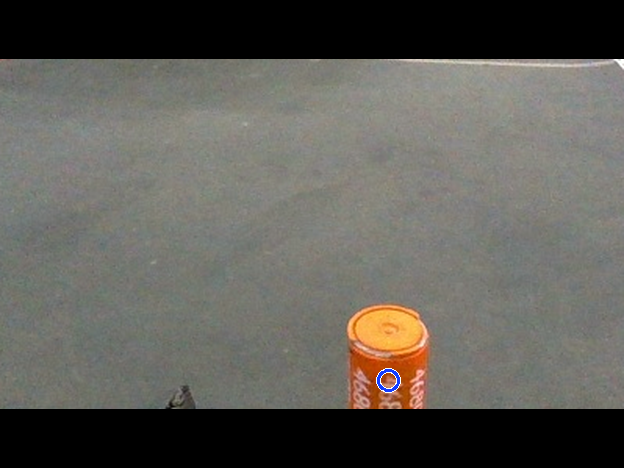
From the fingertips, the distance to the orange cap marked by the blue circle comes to 23.8 cm.
